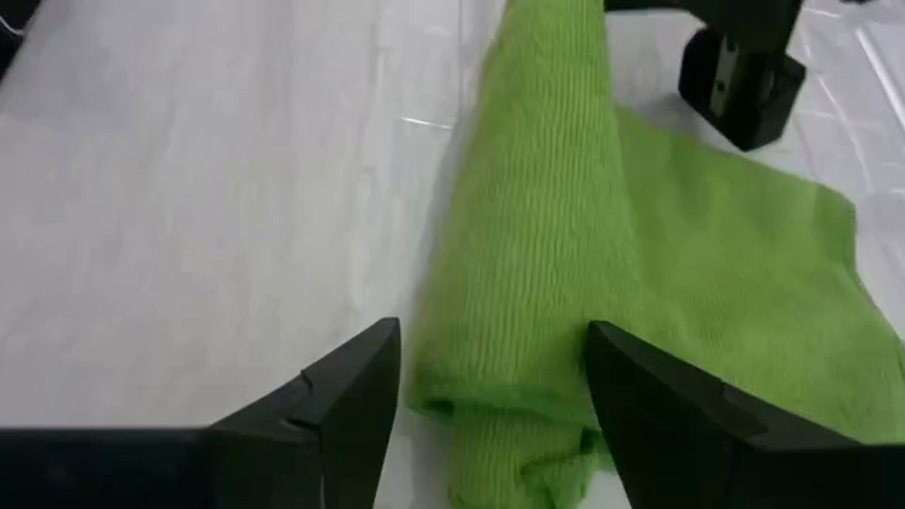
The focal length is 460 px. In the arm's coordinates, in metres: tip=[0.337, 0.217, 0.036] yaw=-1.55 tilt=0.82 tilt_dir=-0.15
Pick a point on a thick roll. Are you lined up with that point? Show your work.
Thick roll: pixel (530, 241)
Spot straight below the gripper: (496, 336)
Gap right in the image ≈ 0.010 m
Gap up in the image ≈ 0.027 m
Image right, in the arm's axes = (cos(yaw), sin(yaw)) = (cos(-1.55), sin(-1.55)) = (0.021, -1.000)
Image up, in the arm's axes = (-sin(yaw), cos(yaw)) = (1.000, 0.021)
Move = gap right × image right + gap up × image up = 0.010 × (0.021, -1.000) + 0.027 × (1.000, 0.021) = (0.027, -0.009) m
Target = tip + move = (0.337, 0.217) + (0.027, -0.009) = (0.364, 0.208) m
Length of the move = √(0.027² + (-0.009)²) = 0.028 m
Lined up (within 0.02 m)? 0.028 ≥ 0.02, so no
